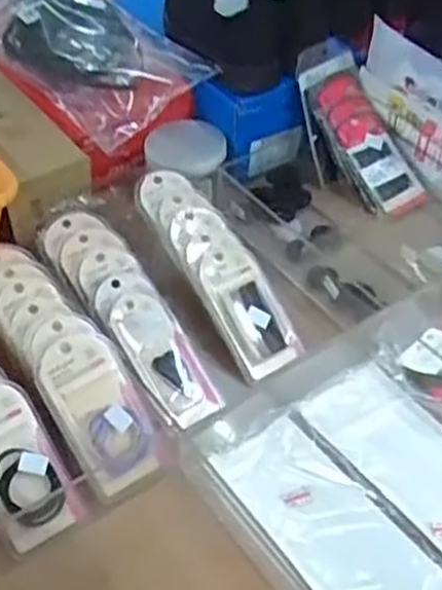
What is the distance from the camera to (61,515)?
0.64 m

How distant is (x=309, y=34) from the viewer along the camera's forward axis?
95.1 cm

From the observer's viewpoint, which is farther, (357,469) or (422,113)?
(422,113)

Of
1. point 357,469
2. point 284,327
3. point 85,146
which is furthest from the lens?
point 85,146

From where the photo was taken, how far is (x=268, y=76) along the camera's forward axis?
920mm

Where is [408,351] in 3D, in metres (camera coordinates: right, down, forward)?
(0.184, 0.055, 0.754)

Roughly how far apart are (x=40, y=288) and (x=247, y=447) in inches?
10.11

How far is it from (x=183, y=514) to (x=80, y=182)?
0.39 metres

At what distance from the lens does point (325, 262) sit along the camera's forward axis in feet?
2.79

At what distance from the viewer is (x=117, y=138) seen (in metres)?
0.89

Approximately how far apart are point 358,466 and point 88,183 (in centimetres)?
42.0

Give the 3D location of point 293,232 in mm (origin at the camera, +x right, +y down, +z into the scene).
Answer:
(82, -70, 884)

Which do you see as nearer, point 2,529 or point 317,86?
point 2,529

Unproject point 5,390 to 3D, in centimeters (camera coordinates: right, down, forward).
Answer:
(-18.2, 8.0, 63.8)

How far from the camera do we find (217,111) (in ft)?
3.07

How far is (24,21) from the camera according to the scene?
933mm

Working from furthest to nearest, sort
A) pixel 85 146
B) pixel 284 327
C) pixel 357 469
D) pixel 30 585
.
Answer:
pixel 85 146 → pixel 284 327 → pixel 357 469 → pixel 30 585

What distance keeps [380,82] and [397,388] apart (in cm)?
40.5

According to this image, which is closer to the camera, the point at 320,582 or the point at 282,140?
the point at 320,582

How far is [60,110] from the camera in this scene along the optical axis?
865mm

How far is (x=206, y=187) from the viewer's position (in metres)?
0.90

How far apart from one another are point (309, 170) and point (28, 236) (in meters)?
0.35

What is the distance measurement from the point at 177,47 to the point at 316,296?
33.7 centimetres
